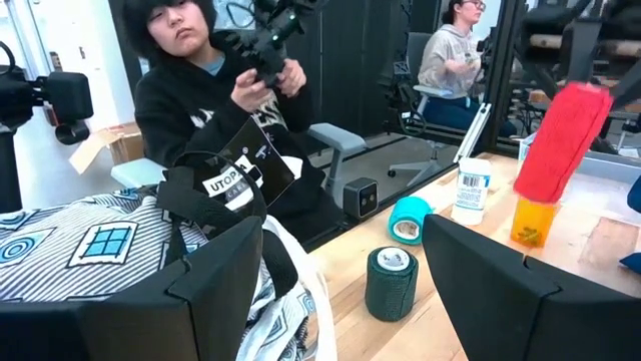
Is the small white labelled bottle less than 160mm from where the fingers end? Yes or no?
no
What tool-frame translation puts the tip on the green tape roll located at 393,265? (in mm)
right by 54mm / down by 117mm / forward by 147mm
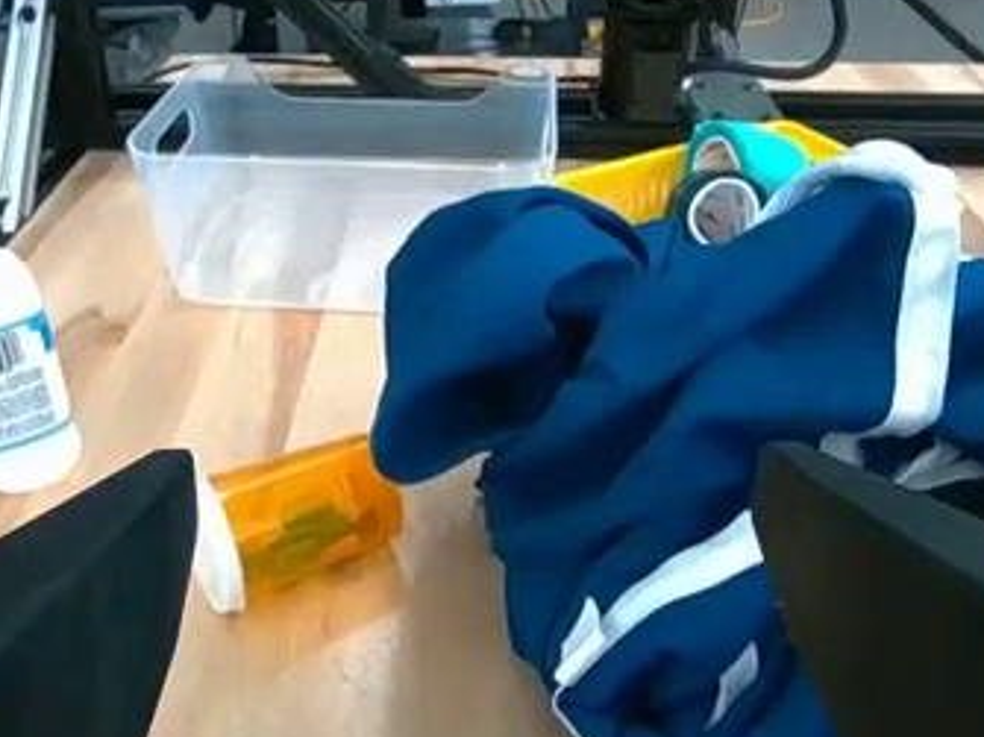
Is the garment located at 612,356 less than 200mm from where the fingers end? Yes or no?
yes
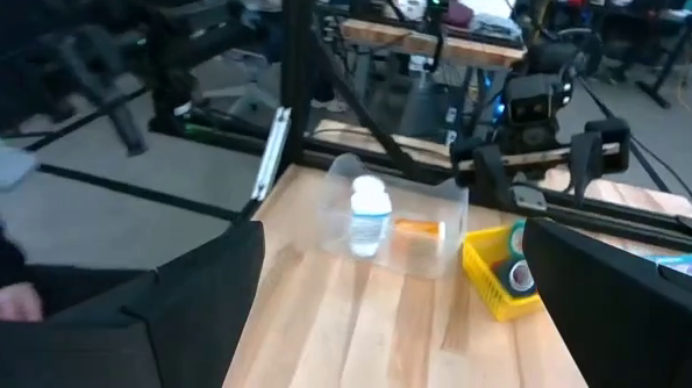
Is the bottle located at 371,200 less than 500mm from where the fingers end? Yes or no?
yes
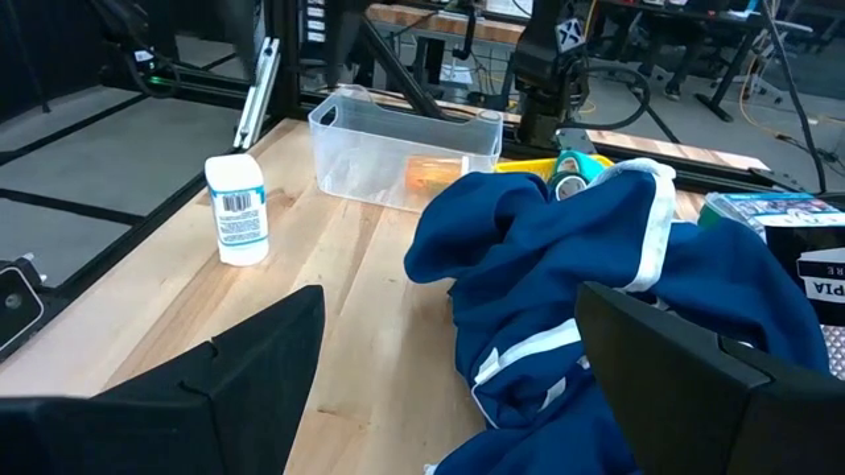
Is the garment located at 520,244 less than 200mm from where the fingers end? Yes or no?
yes
